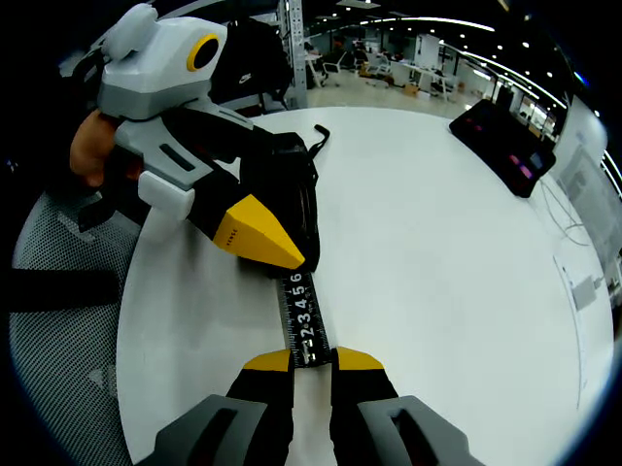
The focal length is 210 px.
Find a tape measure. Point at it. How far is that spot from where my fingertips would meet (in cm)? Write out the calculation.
Where the fingertips would meet: pixel (318, 341), depth ≈ 12.5 cm
Tape measure: pixel (301, 316), depth ≈ 11.7 cm
Forward = object depth − fingertip depth = 11.7 − 12.5 = -0.8 cm
Right of the fingertips ≈ -1.0 cm
Down from the fingertips ≈ -2.2 cm
Distance = √(forward² + right² + down²) = √((-0.8)² + (-1.0)² + (-2.2)²) = 2.5 cm
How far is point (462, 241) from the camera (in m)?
0.166
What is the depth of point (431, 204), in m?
0.192
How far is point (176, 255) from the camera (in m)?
0.181
